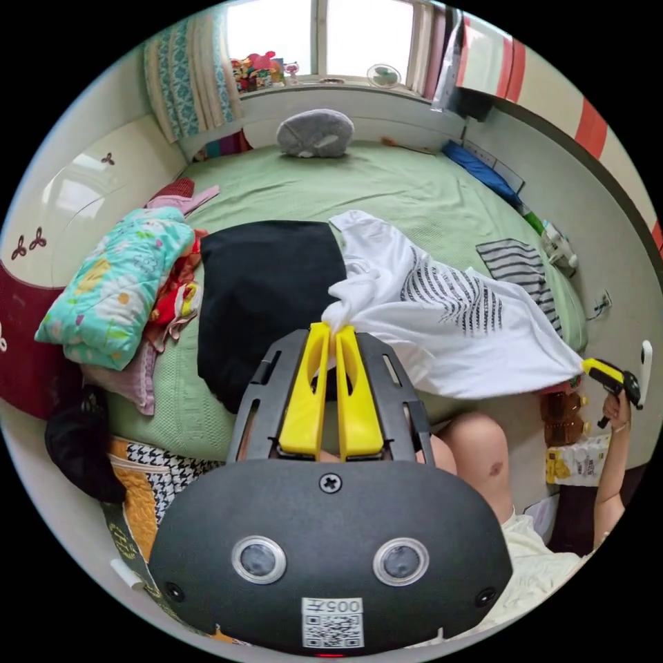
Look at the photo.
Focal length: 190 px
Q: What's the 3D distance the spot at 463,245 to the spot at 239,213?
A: roughly 32.8 in
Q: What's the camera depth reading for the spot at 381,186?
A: roughly 27.7 in
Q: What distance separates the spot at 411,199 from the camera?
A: roughly 26.2 in
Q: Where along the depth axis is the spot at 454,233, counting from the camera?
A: roughly 22.7 in
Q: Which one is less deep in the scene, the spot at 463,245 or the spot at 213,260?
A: the spot at 213,260
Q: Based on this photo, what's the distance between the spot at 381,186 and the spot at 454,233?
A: roughly 15.3 in
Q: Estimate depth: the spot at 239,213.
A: roughly 24.0 in
